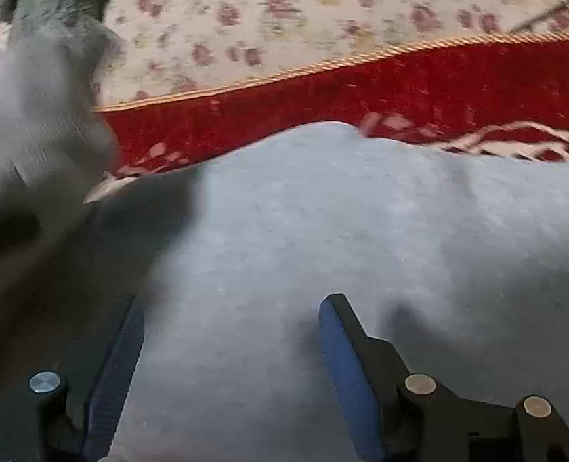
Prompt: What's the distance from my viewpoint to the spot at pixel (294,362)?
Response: 7.9 inches.

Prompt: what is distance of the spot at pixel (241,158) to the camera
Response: 11.0 inches.

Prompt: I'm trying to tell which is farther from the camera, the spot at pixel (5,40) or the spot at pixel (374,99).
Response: The spot at pixel (5,40).

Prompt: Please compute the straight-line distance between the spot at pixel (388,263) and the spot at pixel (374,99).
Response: 9.0 inches.

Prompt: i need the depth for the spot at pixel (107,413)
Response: 3.1 inches.

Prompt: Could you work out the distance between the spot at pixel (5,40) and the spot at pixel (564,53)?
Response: 33.8 inches.

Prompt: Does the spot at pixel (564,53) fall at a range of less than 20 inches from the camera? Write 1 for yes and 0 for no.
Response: 1

